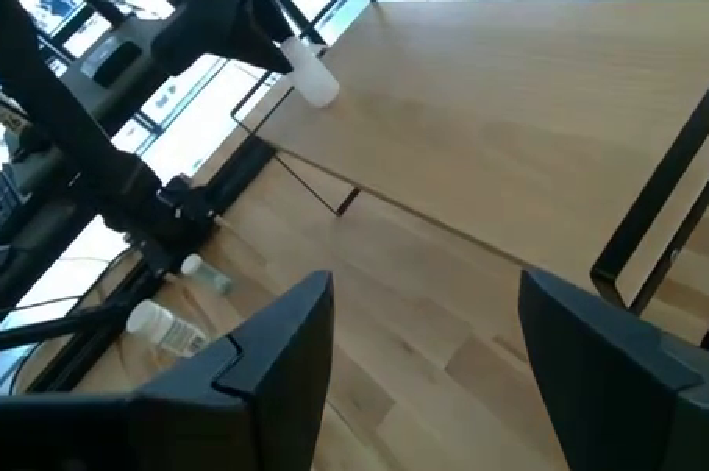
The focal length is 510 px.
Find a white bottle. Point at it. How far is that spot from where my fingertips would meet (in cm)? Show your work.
Where the fingertips would meet: pixel (437, 289), depth ≈ 10.9 cm
White bottle: pixel (316, 83), depth ≈ 44.8 cm
Forward = object depth - fingertip depth = 44.8 - 10.9 = 33.9 cm
Right of the fingertips ≈ -7.4 cm
Down from the fingertips ≈ -12.5 cm
Distance = √(forward² + right² + down²) = √(33.9² + (-7.4)² + (-12.5)²) = 36.9 cm
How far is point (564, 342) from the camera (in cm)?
8.6
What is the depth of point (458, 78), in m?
0.385
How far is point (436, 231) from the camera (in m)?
0.512
